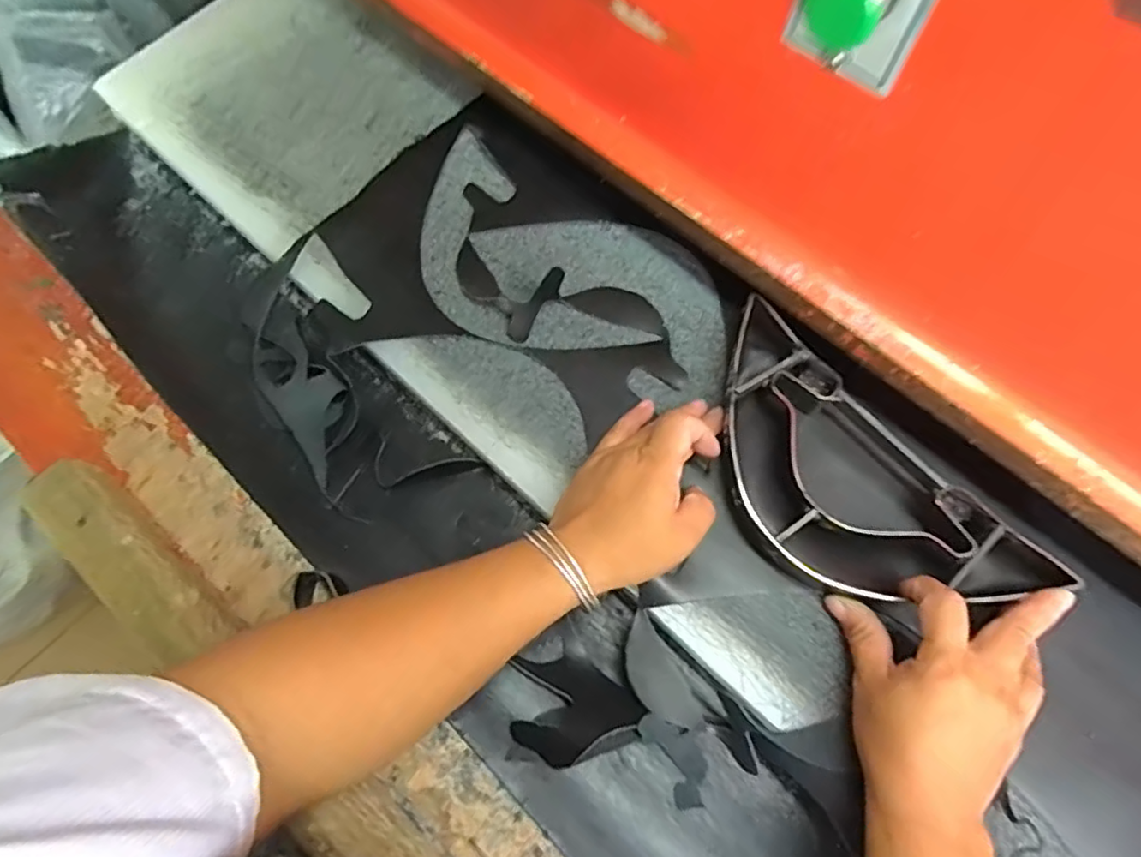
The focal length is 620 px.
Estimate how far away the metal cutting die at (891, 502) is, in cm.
41.6
